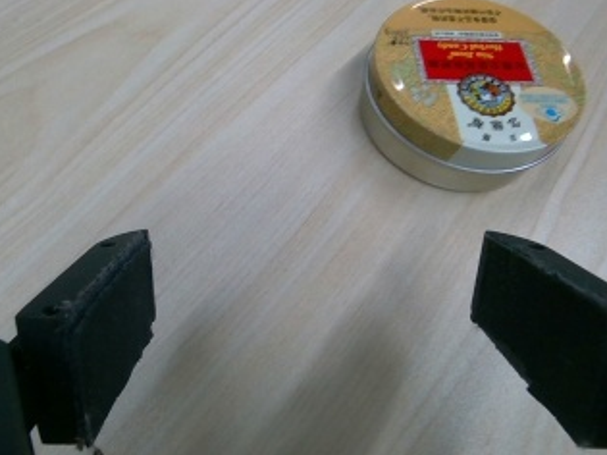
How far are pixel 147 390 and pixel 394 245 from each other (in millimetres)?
86

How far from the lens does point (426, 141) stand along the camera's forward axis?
0.131 meters

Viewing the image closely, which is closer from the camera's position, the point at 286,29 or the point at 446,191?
the point at 446,191

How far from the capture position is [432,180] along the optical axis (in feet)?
0.474

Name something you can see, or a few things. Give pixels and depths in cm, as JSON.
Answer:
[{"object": "tin", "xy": [473, 89], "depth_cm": 13.7}]

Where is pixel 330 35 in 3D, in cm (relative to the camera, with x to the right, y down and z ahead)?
(1.1, -8.0, 17.4)

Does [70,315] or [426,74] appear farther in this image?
[426,74]

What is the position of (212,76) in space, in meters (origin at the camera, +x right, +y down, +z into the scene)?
(-0.035, -0.058, 0.159)

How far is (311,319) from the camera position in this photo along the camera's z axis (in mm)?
125

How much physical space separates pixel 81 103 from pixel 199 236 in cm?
7.0

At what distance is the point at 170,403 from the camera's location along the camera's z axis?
0.111 metres

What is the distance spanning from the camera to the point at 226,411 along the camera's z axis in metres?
0.112

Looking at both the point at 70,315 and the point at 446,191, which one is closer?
the point at 70,315

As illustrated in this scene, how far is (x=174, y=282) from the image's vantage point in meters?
0.125

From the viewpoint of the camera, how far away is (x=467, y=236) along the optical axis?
0.468 ft

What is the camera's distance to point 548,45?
5.88 inches

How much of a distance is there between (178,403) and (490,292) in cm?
8.4

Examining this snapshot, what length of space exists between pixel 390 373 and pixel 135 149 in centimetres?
11.0
